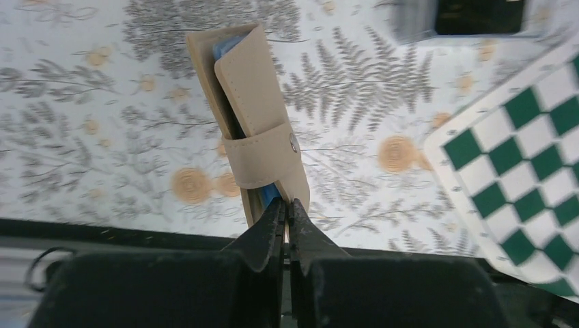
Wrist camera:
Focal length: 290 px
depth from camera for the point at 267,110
I'd estimate 12 centimeters.
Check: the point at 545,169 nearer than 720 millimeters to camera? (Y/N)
Y.
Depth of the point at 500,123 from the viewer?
It's roughly 31 centimeters from the lens.
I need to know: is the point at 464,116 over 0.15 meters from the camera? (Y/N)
Y.
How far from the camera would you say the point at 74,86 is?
26 centimeters from the camera.
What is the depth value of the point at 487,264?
I'd estimate 36 centimeters.
